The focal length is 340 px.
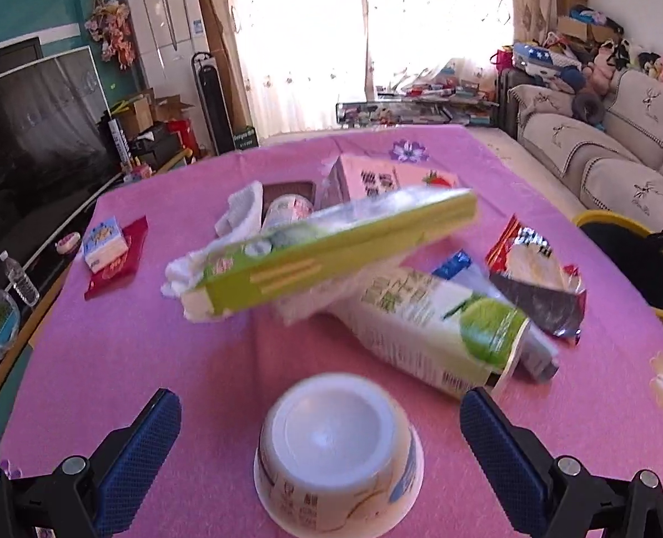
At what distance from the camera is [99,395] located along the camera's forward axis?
209mm

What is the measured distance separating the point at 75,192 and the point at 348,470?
1860 millimetres

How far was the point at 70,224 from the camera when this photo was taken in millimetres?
1286

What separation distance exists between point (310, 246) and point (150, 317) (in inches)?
7.56

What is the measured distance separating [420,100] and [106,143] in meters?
2.156

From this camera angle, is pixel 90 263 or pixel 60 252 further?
pixel 60 252

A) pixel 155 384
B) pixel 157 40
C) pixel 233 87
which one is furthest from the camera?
pixel 233 87

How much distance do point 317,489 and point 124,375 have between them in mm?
193

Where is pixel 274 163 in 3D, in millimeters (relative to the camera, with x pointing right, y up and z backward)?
(-81, 153, -473)

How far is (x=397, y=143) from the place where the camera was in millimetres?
494

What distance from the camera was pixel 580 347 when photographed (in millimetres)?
205

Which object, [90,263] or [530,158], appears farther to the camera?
[530,158]

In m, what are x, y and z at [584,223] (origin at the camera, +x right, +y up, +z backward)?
(0.395, 0.081, -0.421)

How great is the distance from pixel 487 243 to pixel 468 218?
13.5 cm

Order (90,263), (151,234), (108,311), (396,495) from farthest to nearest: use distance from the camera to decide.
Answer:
(151,234), (90,263), (108,311), (396,495)

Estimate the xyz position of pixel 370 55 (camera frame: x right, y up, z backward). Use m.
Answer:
(0.334, 1.763, -2.405)

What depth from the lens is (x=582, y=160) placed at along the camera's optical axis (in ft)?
4.181

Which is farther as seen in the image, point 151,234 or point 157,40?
point 157,40

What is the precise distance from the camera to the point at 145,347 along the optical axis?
0.805ft

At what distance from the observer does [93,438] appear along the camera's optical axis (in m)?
0.179

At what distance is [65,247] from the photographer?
110.3cm

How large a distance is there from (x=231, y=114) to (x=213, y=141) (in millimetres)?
316

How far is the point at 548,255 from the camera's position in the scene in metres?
0.230
